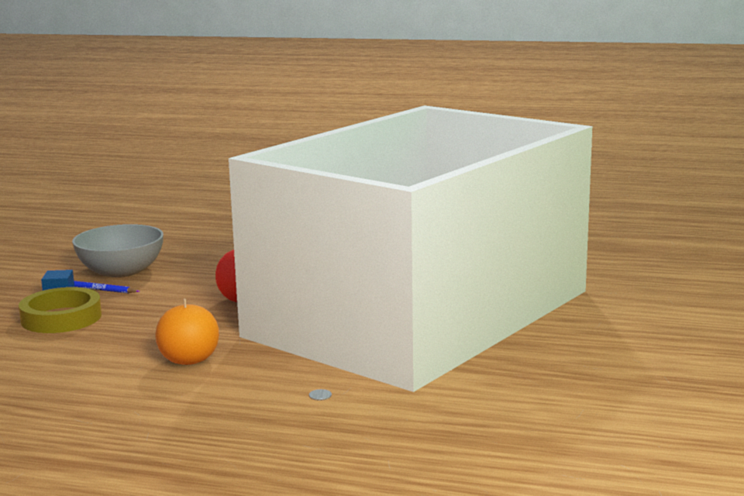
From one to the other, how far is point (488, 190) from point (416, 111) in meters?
0.319

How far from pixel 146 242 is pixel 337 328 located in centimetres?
49.0

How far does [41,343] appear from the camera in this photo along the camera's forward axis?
1.330 m

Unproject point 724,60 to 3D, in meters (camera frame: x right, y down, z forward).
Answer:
(1.051, -0.561, 3.321)

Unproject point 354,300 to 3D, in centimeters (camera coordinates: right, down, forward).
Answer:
(-1.9, 5.7, 120.2)

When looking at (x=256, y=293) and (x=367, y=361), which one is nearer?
(x=367, y=361)

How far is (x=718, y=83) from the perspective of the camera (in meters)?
2.942

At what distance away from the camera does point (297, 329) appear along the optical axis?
1.271 metres

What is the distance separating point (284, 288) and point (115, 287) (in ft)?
1.094

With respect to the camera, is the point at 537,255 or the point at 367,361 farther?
the point at 537,255

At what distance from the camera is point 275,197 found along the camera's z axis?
4.063ft

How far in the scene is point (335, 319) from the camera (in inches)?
48.33

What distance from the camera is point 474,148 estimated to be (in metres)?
1.499

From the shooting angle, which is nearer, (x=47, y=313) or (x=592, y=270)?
(x=47, y=313)

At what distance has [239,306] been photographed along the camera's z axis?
4.344ft

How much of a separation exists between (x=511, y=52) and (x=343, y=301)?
2.495 metres

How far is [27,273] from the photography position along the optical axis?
5.182 feet
